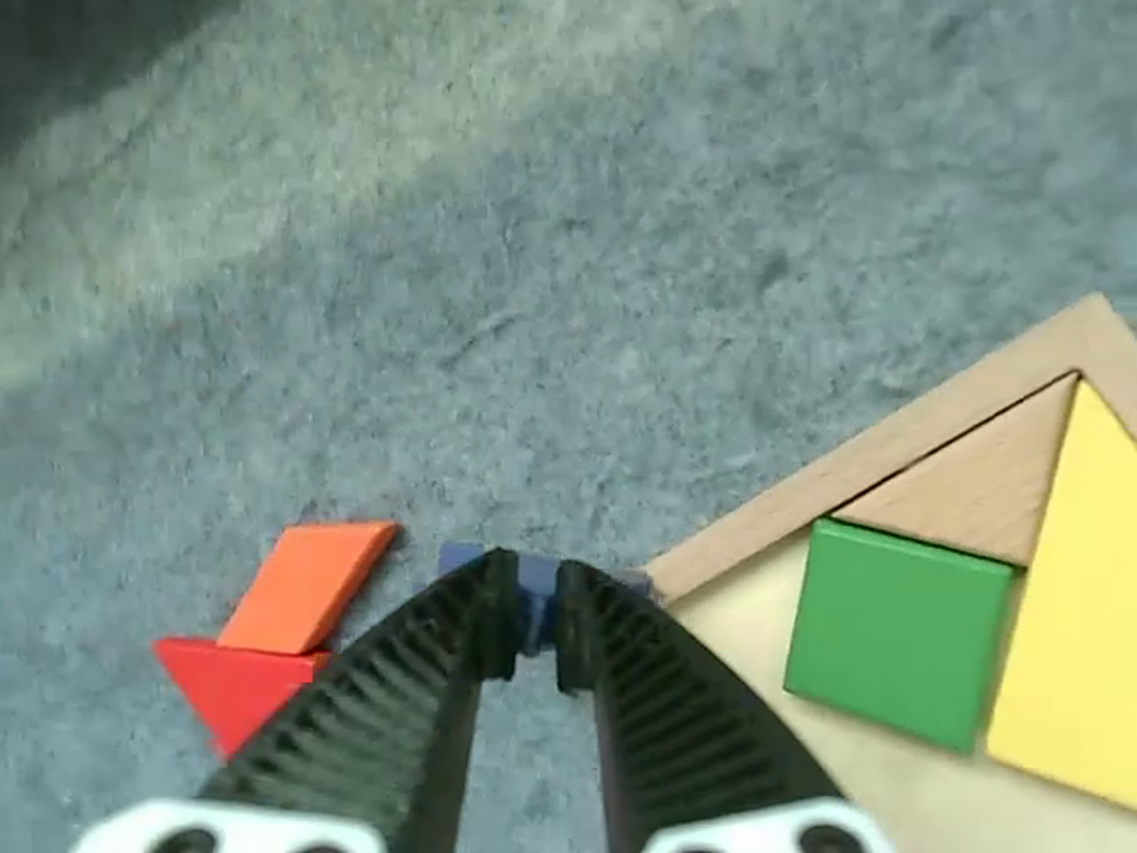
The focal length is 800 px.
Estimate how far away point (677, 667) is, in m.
0.10
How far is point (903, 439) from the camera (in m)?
0.15
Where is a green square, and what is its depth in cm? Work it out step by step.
Pixel: (898, 626)
Opposite edges: (872, 719), (918, 542)
Span in the image = sqrt((918 - 872)^2 + (719 - 542)^2) = 183 px
Real span ≈ 3.5 cm
Depth = focal length * real span / span in the image = 800 * 3.5 / 183 = 15.3 cm
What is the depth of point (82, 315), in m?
0.28
